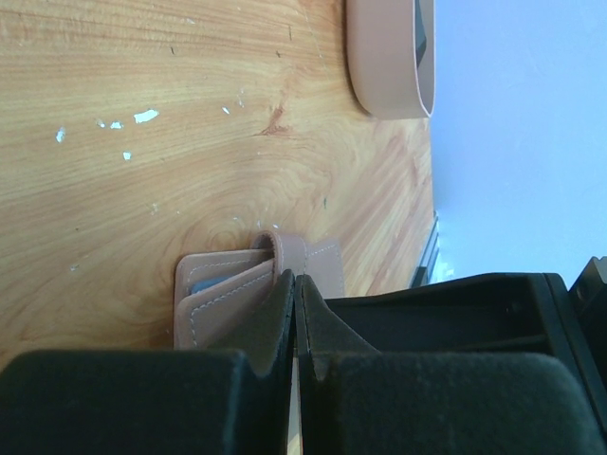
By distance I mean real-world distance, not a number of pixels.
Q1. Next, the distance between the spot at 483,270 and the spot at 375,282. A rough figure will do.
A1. About 49 centimeters

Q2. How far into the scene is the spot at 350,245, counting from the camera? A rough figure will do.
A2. About 27 centimeters

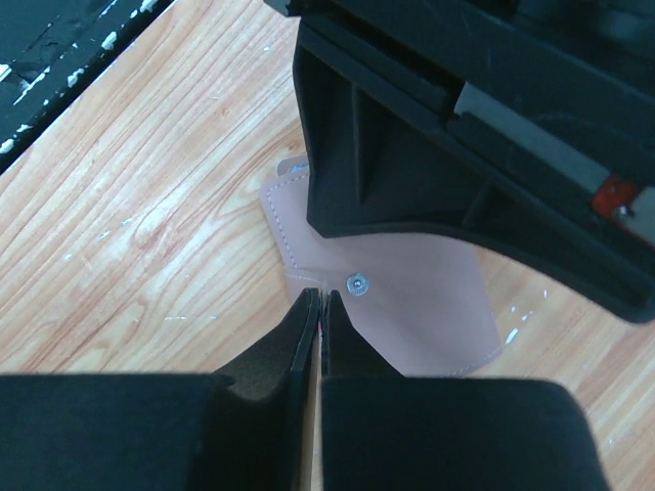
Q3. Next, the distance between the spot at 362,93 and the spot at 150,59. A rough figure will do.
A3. About 11 centimeters

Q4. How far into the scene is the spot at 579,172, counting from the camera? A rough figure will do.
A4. About 7 centimeters

